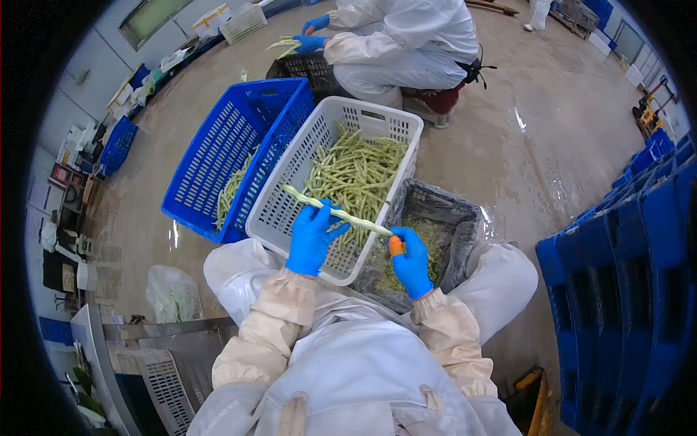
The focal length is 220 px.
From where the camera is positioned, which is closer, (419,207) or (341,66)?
(341,66)

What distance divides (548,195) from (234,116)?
1.487m

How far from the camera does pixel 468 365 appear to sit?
12.18 inches

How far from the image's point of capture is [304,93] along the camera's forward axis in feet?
2.164

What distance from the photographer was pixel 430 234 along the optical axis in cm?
81.2

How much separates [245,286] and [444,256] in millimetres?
648

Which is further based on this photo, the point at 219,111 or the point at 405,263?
the point at 219,111

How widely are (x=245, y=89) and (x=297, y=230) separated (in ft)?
2.750

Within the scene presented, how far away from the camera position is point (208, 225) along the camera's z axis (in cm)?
81.5

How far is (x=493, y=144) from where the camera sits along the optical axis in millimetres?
836

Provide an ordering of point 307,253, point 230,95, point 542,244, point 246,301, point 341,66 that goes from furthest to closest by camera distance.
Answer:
point 230,95 → point 542,244 → point 341,66 → point 246,301 → point 307,253

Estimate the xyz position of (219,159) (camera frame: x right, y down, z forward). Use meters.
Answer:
(-0.675, -0.339, 0.833)

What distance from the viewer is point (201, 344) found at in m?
0.577

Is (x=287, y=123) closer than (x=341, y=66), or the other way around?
(x=341, y=66)

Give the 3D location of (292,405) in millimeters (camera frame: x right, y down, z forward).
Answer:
(-73, 172, 164)

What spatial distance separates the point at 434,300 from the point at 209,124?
1.042 m

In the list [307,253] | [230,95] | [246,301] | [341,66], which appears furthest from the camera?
[230,95]

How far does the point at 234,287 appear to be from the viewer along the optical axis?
0.421m

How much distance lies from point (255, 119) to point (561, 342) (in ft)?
5.726

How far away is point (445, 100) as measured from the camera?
75.7 cm

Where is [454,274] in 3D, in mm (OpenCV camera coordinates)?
(255, 120, 603)

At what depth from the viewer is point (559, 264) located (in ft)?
1.873

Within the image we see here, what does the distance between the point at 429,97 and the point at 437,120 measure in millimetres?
162
